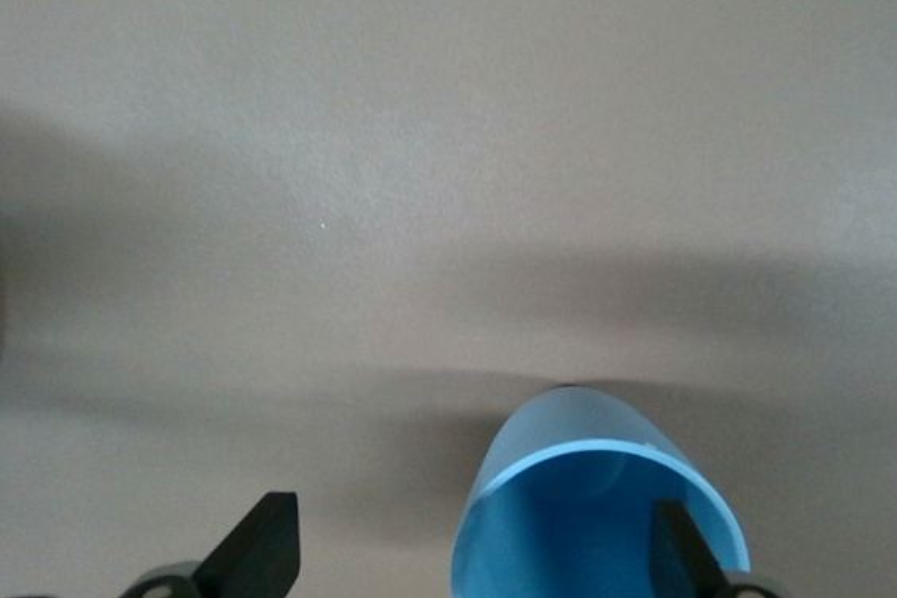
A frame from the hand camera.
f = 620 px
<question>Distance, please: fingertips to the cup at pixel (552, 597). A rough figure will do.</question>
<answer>6 cm</answer>
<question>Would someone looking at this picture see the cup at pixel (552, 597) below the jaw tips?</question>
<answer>yes</answer>
